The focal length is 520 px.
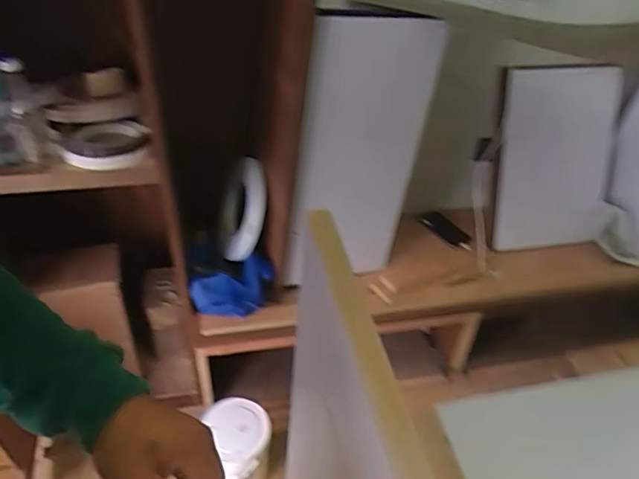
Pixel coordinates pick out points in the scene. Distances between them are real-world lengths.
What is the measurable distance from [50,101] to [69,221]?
1.637 feet

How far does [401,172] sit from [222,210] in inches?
19.42

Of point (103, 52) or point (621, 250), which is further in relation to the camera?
point (621, 250)

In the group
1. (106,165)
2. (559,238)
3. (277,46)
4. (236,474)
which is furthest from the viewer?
(559,238)

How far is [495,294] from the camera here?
1.35 m

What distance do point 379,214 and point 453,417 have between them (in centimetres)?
83.9

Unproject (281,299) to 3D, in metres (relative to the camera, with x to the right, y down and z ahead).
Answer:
(-0.096, 0.152, 1.310)

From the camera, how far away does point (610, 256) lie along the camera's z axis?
1.43 m

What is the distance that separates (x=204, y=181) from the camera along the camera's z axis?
1.34m

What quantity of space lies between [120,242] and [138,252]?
2.37 inches

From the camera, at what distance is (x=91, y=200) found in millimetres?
1415

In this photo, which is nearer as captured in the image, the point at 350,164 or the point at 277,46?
the point at 277,46

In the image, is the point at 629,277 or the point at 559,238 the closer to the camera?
the point at 629,277

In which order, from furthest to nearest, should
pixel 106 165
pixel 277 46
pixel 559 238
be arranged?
pixel 559 238, pixel 277 46, pixel 106 165

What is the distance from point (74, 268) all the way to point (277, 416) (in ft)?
2.15

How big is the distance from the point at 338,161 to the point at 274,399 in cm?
67.0

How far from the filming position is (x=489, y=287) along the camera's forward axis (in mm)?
1359

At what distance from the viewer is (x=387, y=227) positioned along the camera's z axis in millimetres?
1599

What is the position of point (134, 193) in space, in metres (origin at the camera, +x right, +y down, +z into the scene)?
(-0.474, -0.117, 1.321)

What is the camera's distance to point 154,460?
1.249ft

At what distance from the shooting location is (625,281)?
4.505 ft

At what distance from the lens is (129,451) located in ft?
1.25

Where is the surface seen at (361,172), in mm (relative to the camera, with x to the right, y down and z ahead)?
(118, -185, 1433)
